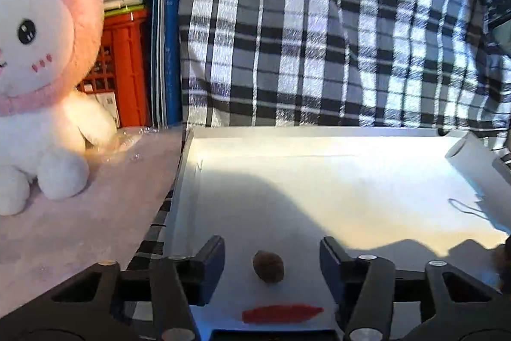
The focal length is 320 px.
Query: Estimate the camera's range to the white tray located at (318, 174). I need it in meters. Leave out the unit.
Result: 0.285
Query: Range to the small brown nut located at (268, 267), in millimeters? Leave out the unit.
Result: 191
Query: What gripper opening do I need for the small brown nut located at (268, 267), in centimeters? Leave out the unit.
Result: 1.9
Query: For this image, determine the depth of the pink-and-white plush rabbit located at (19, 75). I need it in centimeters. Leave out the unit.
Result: 17.8
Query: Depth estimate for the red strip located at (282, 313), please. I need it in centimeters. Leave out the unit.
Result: 16.8
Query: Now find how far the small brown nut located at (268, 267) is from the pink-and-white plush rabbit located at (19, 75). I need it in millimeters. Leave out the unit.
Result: 229
